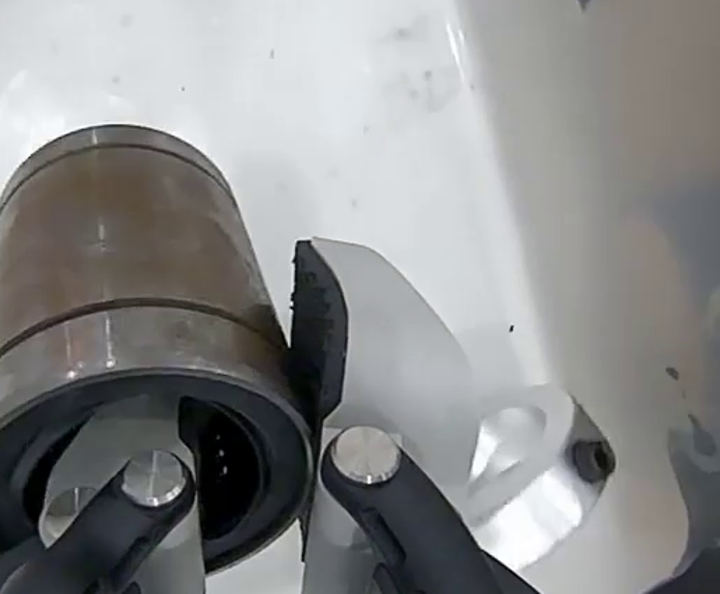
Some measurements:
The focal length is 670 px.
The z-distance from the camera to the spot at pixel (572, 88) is 15.3 cm.
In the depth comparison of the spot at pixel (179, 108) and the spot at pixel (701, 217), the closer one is the spot at pixel (701, 217).
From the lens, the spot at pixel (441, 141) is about 17.1 cm away.
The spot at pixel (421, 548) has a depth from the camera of 7.8 cm.
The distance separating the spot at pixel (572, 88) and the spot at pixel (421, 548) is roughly 11.2 cm.
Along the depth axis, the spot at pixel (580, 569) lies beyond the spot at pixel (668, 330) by 3.0 cm.
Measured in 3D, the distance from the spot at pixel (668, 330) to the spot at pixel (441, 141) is 6.8 cm.
